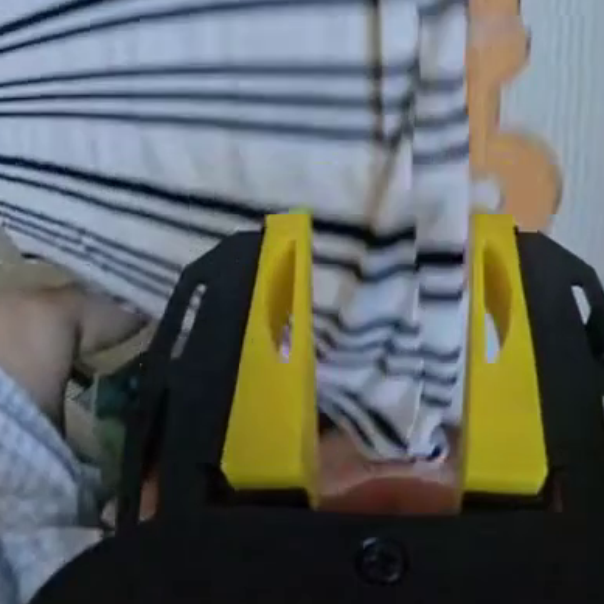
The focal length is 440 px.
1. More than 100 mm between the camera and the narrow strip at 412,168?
Yes
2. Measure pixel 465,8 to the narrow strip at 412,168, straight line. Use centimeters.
The segment joining pixel 465,8 and the narrow strip at 412,168 has a length of 9.0 cm.
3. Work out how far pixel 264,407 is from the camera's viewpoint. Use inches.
Pixel 264,407 has a depth from the camera of 3.0 in.
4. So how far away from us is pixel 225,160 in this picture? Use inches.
Pixel 225,160 sits 11.8 in from the camera.
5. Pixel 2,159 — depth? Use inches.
Pixel 2,159 appears at a camera distance of 20.6 in.
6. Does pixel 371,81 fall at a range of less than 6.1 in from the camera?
No
